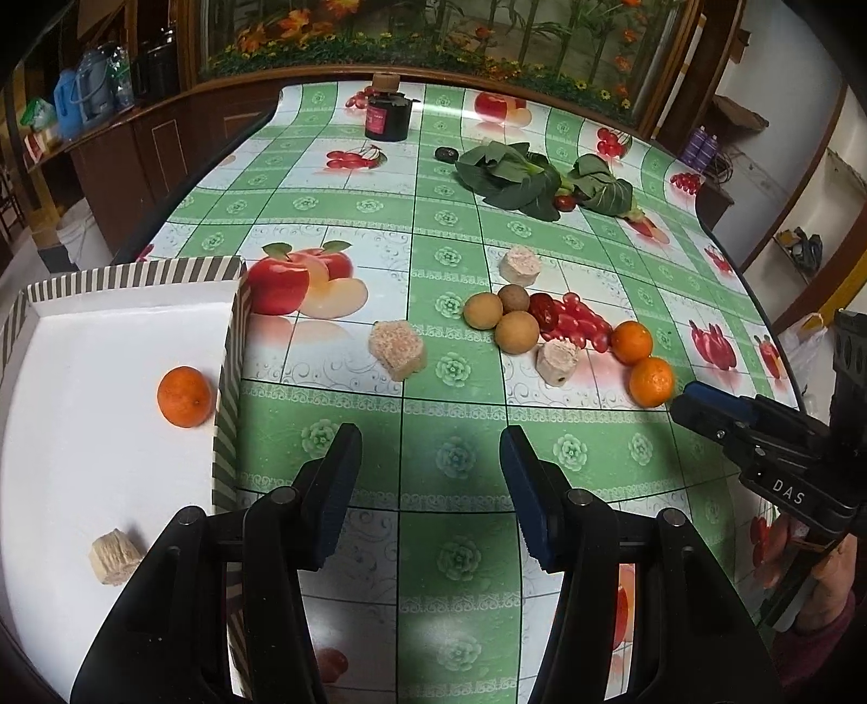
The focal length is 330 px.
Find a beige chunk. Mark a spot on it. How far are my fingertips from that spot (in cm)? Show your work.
Where the fingertips would meet: pixel (429, 441), depth ~ 13.1 cm
Beige chunk: pixel (393, 343), depth ~ 17.4 cm
Ahead = object depth - fingertip depth = 17.4 - 13.1 = 4.3 cm
Right of the fingertips ~ -1.9 cm
Down from the fingertips ~ -4.0 cm
Distance = sqrt(ahead**2 + right**2 + down**2) = sqrt(4.3**2 + (-1.9)**2 + (-4.0)**2) = 6.2 cm
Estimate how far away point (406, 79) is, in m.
0.809
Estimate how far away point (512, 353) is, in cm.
19.7
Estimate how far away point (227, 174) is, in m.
0.276
